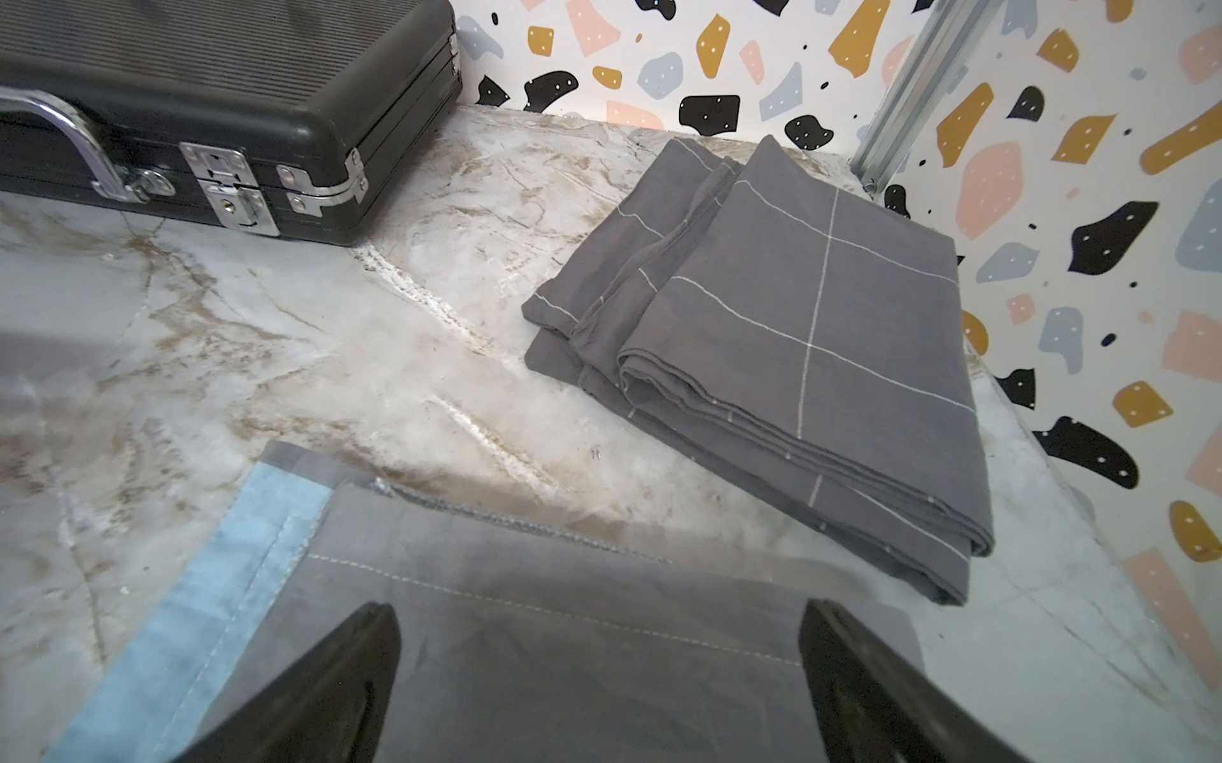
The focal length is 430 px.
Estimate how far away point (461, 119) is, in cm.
34.0
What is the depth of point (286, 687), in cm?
6.8
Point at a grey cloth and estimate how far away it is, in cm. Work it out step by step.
Position in the image: (770, 329)
Edges: (602, 224), (979, 440)
Size in the image = sqrt((979 - 602)**2 + (440 - 224)**2) = 434 px
Actual size ~ 21.9 cm
Distance from the camera = focal length * actual size / size in the image = 430 * 21.9 / 434 = 21.7 cm
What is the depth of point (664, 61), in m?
0.373
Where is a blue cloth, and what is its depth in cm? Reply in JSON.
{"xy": [137, 721], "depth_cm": 11.6}
